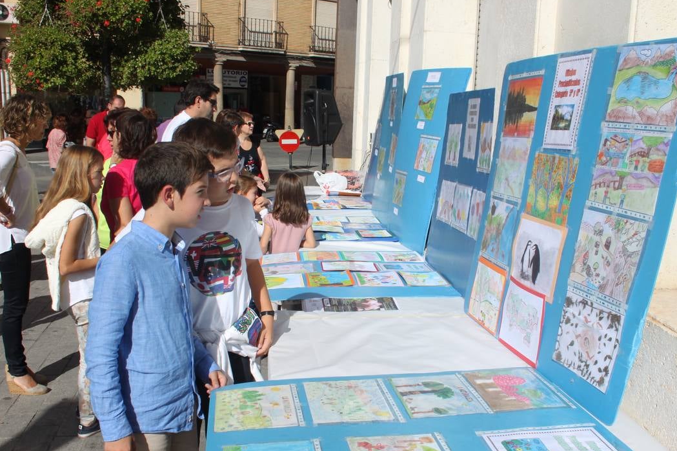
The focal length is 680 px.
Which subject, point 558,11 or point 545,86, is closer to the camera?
point 545,86

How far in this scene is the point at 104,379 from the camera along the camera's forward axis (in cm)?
197

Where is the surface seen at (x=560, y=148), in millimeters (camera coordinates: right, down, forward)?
(792, -273, 2445)

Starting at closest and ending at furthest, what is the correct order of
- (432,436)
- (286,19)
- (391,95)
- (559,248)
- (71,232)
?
(432,436) < (559,248) < (71,232) < (391,95) < (286,19)

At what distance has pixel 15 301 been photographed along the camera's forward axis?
159 inches

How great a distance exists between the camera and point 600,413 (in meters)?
2.02

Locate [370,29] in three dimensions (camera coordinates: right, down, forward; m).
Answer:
(0.50, -3.08, 10.87)

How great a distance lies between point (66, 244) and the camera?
3.44m

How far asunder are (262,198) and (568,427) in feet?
11.6

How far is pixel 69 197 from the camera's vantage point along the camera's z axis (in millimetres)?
3615

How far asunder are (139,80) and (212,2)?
16175 millimetres

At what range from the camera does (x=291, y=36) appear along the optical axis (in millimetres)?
33769

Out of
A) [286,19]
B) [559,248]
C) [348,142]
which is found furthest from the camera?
[286,19]

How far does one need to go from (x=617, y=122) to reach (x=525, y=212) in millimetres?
581

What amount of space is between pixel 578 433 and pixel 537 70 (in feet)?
4.78

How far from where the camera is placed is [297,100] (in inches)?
1449

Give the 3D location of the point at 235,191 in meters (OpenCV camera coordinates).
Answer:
(-0.58, -0.19, 3.90)

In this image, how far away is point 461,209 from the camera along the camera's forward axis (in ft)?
12.4

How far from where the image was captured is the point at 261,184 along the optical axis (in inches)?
236

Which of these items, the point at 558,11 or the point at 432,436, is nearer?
the point at 432,436

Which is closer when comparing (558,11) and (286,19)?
(558,11)

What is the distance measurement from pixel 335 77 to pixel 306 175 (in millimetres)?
2539

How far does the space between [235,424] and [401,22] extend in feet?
21.9
